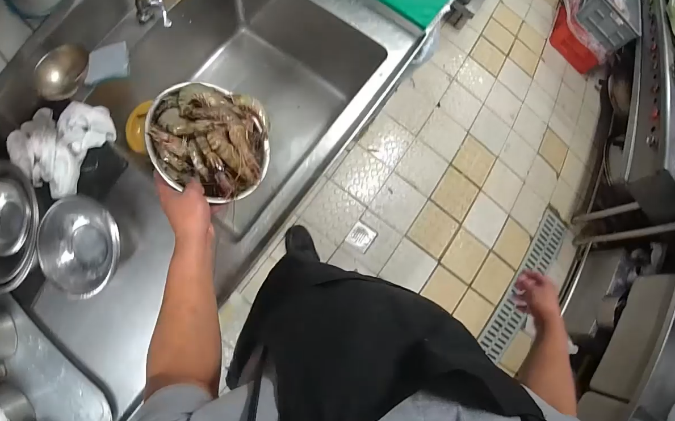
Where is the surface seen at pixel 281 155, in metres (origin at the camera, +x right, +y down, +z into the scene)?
(-0.149, -0.146, 0.913)

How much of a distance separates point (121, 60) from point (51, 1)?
0.679 ft

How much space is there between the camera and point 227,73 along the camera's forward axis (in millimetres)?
949

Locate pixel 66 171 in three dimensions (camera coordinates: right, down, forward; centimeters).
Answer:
(-50.2, -6.1, 50.4)

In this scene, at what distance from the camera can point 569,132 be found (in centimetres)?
174.4

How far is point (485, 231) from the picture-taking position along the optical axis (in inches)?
61.21

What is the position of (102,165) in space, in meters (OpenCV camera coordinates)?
(-0.444, -0.076, 0.550)

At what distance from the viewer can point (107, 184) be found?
0.554 metres

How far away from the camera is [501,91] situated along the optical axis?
5.479 ft

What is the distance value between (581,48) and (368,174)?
163.0cm

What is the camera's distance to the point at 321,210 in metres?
1.447

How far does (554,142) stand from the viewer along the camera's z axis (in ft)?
5.580

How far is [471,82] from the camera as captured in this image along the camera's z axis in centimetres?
163.9

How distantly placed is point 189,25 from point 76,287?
667 mm

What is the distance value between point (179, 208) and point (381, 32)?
543 mm

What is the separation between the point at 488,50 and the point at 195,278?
1.924 m

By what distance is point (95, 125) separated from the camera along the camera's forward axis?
539mm

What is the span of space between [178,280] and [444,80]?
62.51 inches
